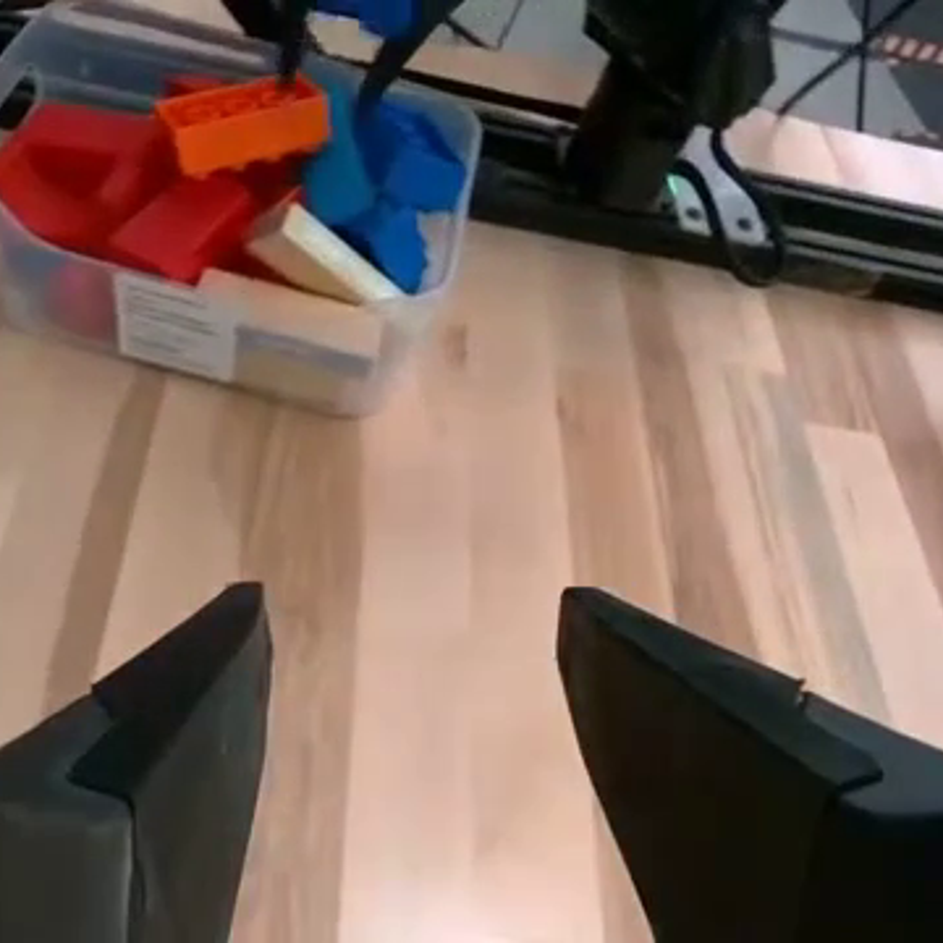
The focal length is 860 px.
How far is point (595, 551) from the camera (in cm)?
36.0
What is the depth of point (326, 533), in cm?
34.0
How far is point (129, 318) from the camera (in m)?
0.341
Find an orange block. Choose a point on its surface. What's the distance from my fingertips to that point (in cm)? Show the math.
Where the fingertips would meet: at (434, 622), depth ≈ 10.9 cm
Orange block: at (247, 121), depth ≈ 33.3 cm
Ahead = object depth - fingertip depth = 33.3 - 10.9 = 22.4 cm
Right of the fingertips ≈ -5.1 cm
Down from the fingertips ≈ -15.7 cm
Distance = sqrt(ahead^2 + right^2 + down^2) = sqrt(22.4^2 + (-5.1)^2 + (-15.7)^2) = 27.8 cm
